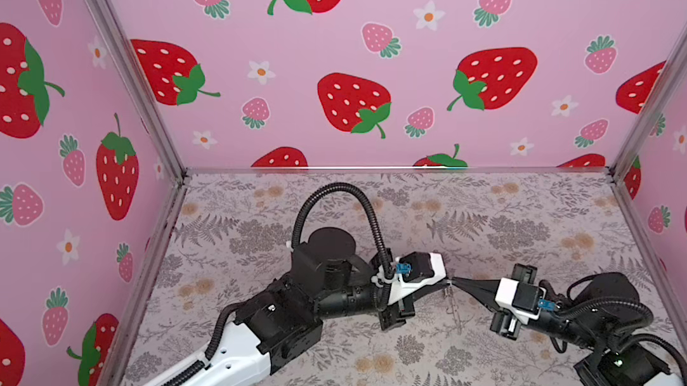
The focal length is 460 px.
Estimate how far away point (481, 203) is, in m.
1.173
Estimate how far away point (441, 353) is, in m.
0.923
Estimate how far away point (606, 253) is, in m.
1.077
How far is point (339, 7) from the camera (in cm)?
94.5
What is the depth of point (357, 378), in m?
0.893
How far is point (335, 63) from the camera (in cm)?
103.9
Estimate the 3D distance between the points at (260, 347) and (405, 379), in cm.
46.1
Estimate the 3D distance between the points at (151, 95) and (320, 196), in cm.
79.2
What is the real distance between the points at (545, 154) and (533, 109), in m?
0.164
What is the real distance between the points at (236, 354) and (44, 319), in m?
0.495
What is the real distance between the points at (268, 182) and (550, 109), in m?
0.738
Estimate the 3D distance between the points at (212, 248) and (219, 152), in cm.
28.9
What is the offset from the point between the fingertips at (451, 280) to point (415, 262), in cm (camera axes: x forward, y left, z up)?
-11.5, 6.2, 3.8
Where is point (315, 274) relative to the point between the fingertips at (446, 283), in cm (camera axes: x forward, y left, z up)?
-14.3, 16.8, 3.0
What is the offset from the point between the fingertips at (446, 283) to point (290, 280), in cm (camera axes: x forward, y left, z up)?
-10.2, 20.4, 1.8
